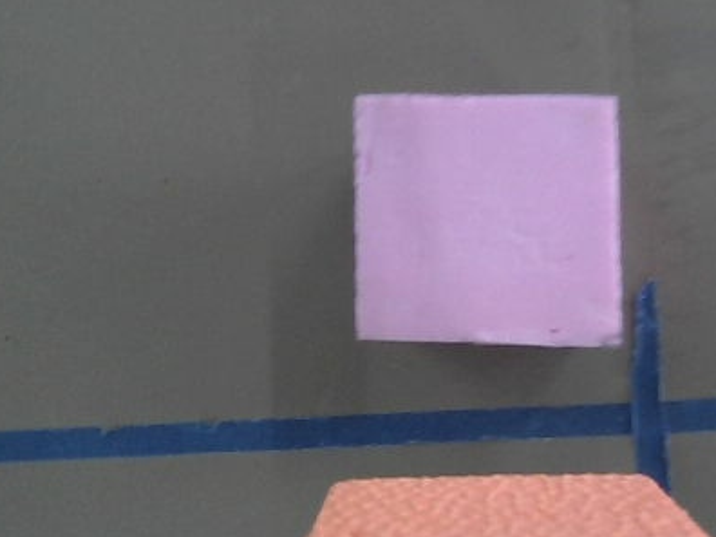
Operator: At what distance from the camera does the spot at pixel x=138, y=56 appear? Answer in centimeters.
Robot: 28.0
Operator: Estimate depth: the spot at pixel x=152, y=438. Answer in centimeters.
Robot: 27.6
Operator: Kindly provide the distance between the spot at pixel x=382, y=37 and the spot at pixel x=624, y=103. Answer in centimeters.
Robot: 8.0
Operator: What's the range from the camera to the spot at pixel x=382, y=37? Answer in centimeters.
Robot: 26.9
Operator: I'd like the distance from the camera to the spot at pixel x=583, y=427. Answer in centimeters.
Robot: 25.7
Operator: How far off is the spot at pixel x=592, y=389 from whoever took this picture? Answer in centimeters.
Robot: 25.7
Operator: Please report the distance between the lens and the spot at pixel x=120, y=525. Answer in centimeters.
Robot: 27.6
